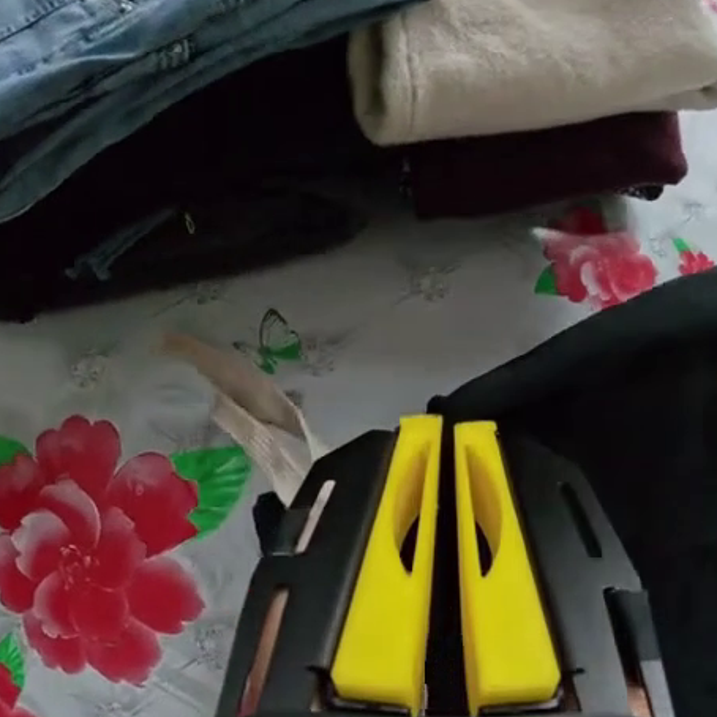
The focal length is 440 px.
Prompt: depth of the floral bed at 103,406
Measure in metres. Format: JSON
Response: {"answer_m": 0.328}

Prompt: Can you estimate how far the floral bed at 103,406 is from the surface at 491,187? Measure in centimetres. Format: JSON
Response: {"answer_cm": 35.2}

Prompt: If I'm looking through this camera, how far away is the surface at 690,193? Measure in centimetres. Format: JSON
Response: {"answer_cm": 48.2}

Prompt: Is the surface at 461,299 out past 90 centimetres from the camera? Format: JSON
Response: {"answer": false}

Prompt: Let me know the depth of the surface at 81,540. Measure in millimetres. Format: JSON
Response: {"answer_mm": 295}

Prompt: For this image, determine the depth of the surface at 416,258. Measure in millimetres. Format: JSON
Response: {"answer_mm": 395}

